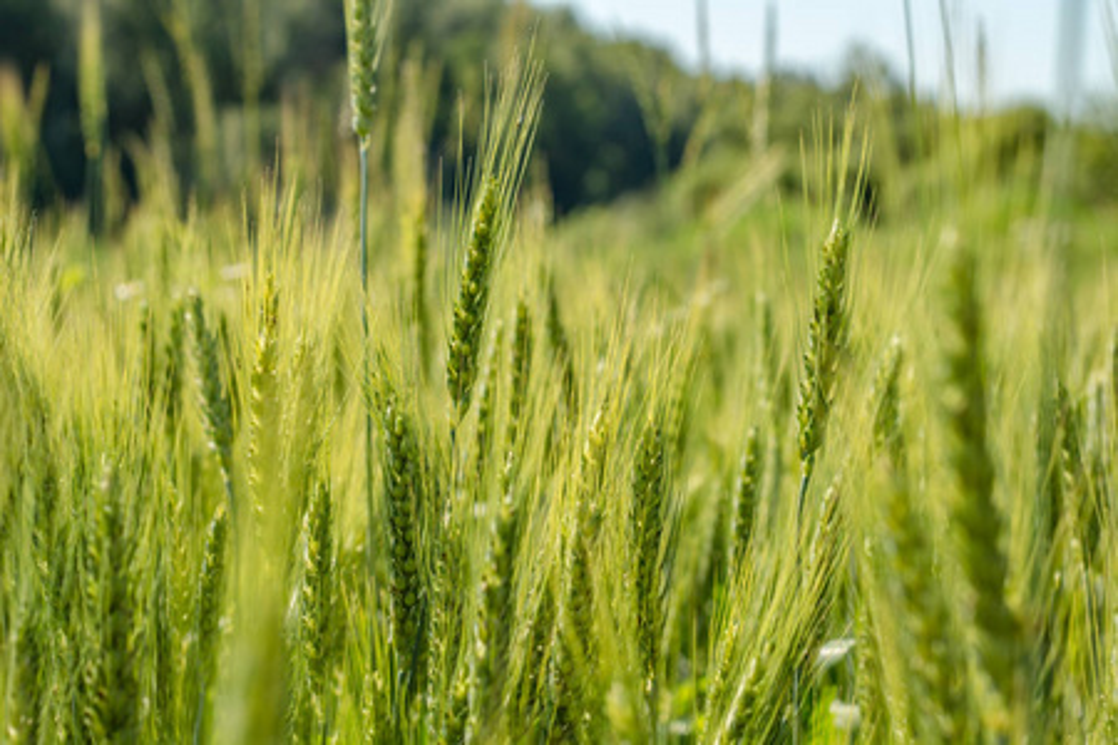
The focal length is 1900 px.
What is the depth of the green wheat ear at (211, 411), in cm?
70.3
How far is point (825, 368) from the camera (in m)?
0.680
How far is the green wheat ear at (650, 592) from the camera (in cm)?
68.8
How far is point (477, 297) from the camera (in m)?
0.684
